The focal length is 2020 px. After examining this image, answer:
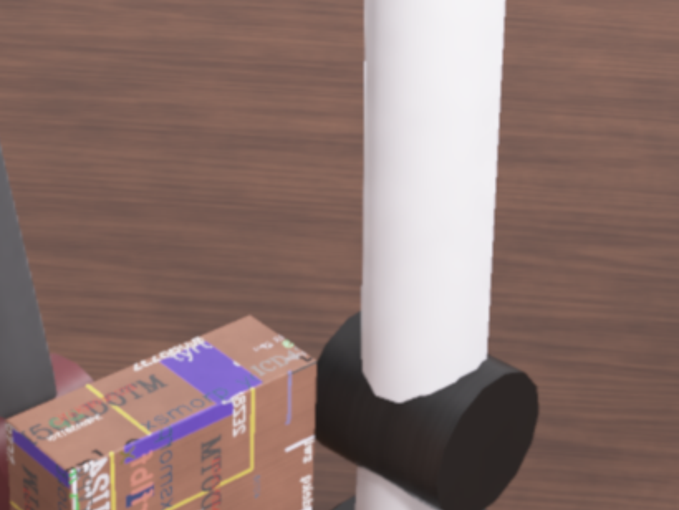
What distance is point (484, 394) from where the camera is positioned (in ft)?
3.874

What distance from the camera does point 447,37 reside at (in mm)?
1059

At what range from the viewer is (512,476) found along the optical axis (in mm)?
1245

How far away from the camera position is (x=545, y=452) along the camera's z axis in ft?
4.716

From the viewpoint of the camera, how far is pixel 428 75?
107.1 centimetres

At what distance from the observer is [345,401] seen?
3.981 feet

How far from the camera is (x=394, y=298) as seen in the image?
3.790ft

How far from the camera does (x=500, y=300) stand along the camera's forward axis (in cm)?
160.9

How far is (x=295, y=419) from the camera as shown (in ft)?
3.759
